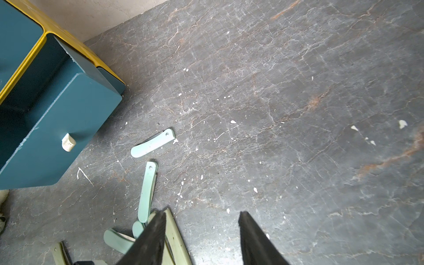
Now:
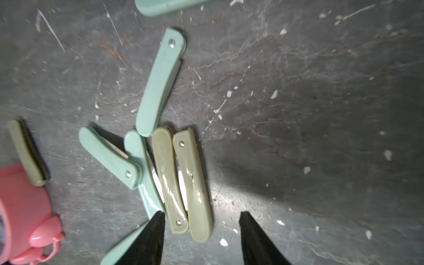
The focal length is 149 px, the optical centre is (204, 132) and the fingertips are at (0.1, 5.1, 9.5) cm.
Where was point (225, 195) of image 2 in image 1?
[195, 244]
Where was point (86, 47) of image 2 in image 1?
[106, 180]
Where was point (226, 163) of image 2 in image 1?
[191, 222]
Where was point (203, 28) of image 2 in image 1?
[164, 156]
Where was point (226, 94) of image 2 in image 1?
[181, 184]
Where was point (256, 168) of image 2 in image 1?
[206, 219]
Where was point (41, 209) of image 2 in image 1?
out of view
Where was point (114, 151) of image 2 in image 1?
[126, 239]
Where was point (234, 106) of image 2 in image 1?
[186, 189]
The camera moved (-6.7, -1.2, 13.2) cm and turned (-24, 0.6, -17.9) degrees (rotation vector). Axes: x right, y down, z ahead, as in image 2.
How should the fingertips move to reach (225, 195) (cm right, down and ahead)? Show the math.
Same point in image 1: (195, 244)
Lens distortion: small
With the camera's turn undone = (195, 244) rotated by (24, -0.6, 17.9) degrees = (176, 161)
Parallax in x = 176 - 225 = -49 px
Pixels from centre = 176 - 204 = -28 px
Depth = (focal length × move right - pixels from centre × move ahead) / parallax = (149 × (-6.7) - (-28) × 13.2) / (-49) = (-998.3 - (-369.6)) / (-49) = -628.7 / (-49) = 12.8 cm
Right of the camera ≈ 1.8 cm
Down from the camera ≈ 5.1 cm
From the fingertips = (right, down, depth) - fingertips = (1.8, 5.1, 12.8) - (0.1, 5.1, 9.5) = (1.7, 0.0, 3.3) cm
Between the fingers? no
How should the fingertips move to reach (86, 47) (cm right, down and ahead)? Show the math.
Same point in image 1: (106, 180)
Lens distortion: small, but non-square pixels can throw off triangulation
Depth by eye ≈ 17.2 cm
Right of the camera ≈ -13.7 cm
Down from the camera ≈ -9.3 cm
From the fingertips = (right, down, depth) - fingertips = (-13.7, -9.3, 17.2) - (0.1, 5.1, 9.5) = (-13.8, -14.4, 7.7) cm
Between the fingers? no
